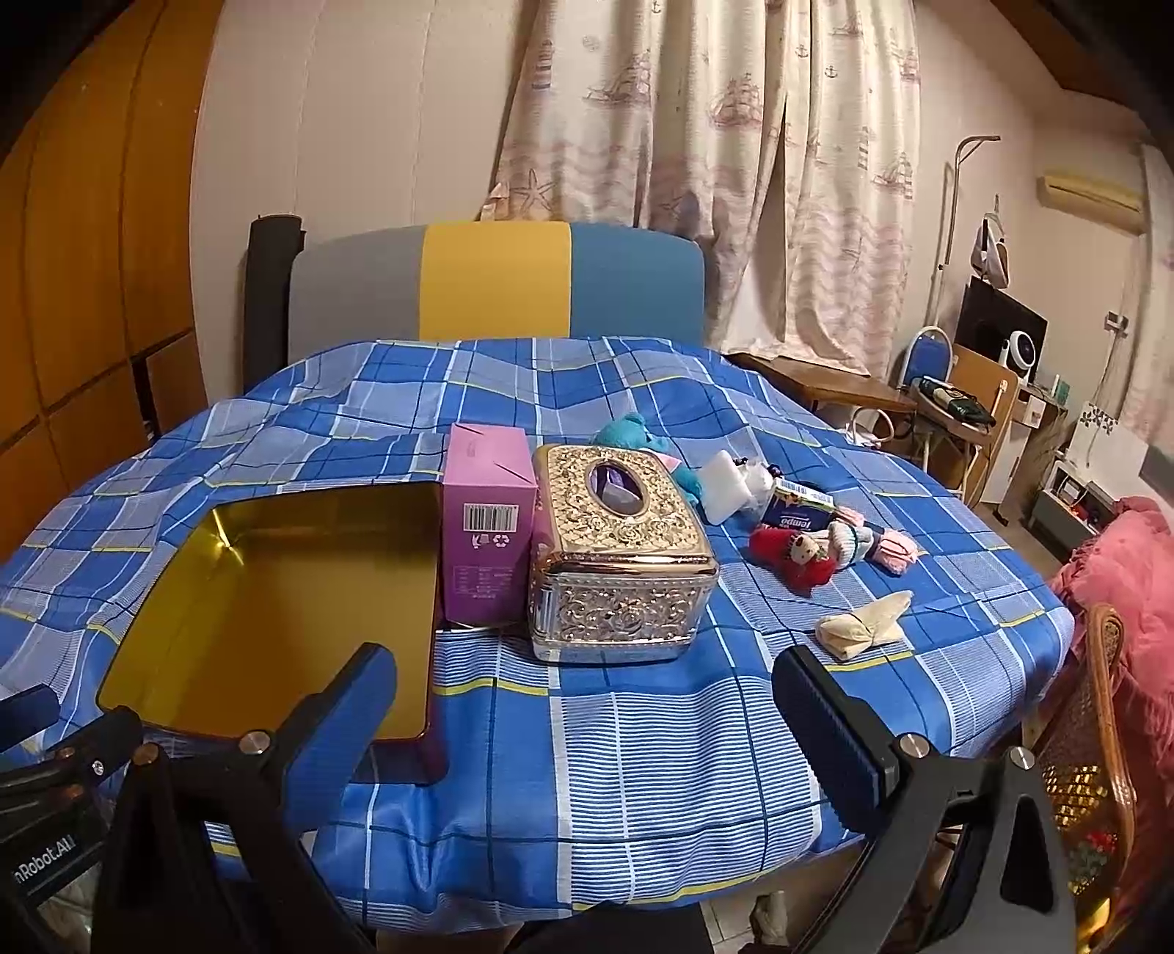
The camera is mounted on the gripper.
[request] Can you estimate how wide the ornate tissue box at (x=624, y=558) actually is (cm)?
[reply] 11.4cm.
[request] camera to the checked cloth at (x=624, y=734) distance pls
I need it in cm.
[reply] 26.6cm.
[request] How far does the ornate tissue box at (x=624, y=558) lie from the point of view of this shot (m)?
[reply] 0.272m.
